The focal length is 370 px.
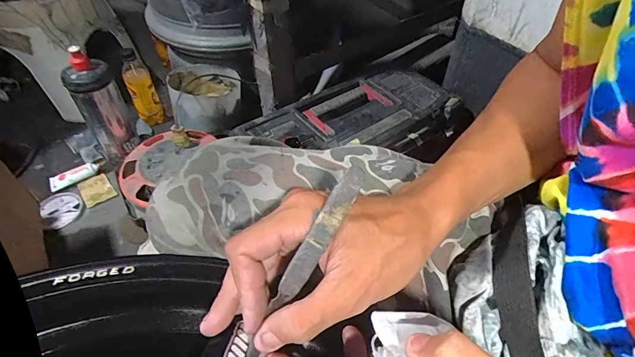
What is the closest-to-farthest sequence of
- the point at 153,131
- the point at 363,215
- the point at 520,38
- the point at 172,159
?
the point at 363,215 < the point at 520,38 < the point at 172,159 < the point at 153,131

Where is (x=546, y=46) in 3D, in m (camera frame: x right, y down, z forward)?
(0.203, -0.117, 0.327)

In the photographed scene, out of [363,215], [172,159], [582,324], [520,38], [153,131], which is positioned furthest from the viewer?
[153,131]

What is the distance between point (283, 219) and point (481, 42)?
57.1 centimetres

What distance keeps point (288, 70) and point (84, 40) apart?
0.479m

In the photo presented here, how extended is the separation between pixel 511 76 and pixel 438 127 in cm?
33.6

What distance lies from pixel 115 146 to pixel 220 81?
262mm

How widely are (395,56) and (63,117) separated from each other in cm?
81.0

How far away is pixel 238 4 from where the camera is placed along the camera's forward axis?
0.593m

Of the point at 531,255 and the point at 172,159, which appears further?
the point at 172,159

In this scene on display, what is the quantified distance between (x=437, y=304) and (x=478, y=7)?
52.1 centimetres

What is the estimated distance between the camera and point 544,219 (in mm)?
285

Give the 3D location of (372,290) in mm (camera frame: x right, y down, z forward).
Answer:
(32, 64, 213)

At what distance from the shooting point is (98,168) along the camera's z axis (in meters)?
0.765

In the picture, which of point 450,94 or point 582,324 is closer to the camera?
point 582,324

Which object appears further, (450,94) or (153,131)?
(153,131)

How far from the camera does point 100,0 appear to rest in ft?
2.609

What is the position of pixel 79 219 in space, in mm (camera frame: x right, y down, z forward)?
(-453, 78, 704)

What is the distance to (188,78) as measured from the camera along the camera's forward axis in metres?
0.804

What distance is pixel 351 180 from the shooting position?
0.207 m

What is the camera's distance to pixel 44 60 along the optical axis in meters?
0.775

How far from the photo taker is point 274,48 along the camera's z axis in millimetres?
628

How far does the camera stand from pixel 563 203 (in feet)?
0.872
